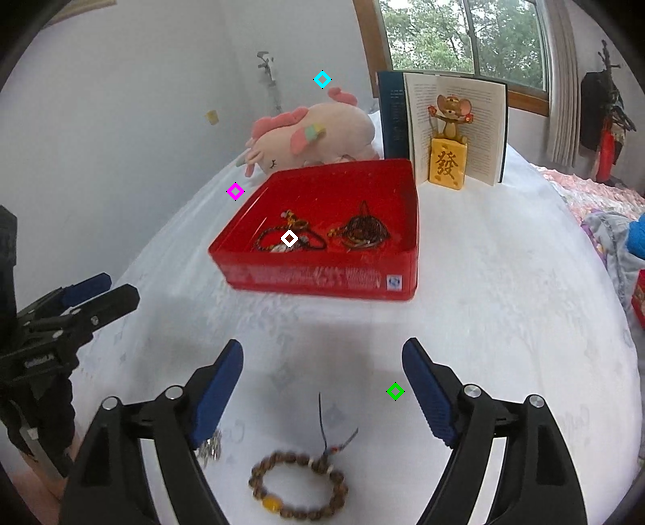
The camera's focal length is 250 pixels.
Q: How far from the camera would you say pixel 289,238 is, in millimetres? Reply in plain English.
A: 378 mm or so.
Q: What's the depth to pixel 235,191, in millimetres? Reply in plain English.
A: 595 mm, roughly.
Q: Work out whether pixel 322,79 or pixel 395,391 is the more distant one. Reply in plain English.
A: I'd go with pixel 322,79.
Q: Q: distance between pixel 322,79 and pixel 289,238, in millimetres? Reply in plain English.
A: Looks like 1715 mm.
